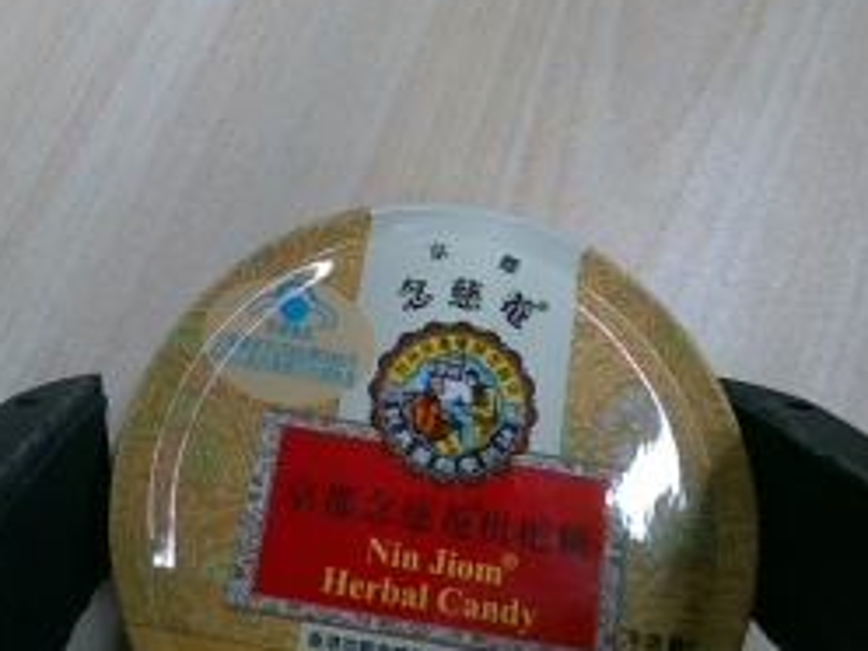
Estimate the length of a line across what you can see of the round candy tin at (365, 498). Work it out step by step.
Actual size ≈ 6.2 cm
Edge pixels: (113, 498), (750, 498)
Apparent size = 750 - 113 = 637 px
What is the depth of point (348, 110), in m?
0.119
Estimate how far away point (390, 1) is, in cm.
12.3
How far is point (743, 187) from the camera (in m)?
0.119
